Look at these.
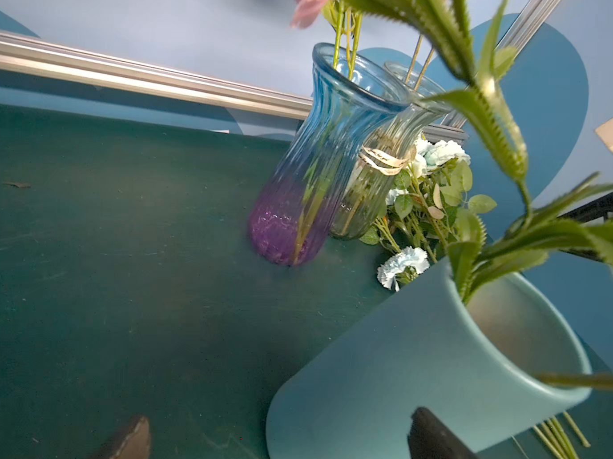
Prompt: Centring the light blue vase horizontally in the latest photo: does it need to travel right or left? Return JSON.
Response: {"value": "left"}

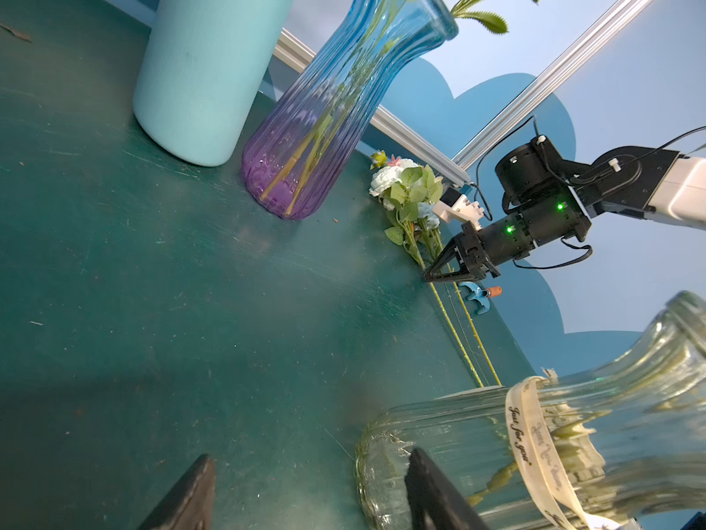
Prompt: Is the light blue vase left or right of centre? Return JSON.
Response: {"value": "left"}

